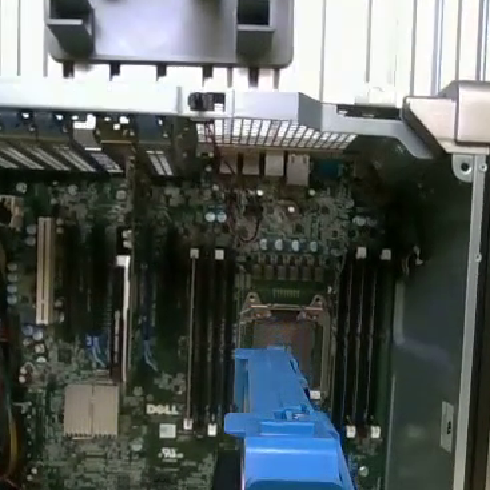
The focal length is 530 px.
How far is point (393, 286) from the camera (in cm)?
45.4
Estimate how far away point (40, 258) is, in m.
0.43
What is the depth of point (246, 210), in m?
0.44
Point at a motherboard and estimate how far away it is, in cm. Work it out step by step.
Location: (91, 291)
Endpoints: (19, 348), (390, 327)
Size in the image = sqrt((390 - 19)^2 + (348 - 327)^2) = 372 px
Physical size: about 31.5 cm
Distance = focal length * physical size / size in the image = 530 * 31.5 / 372 = 44.9 cm
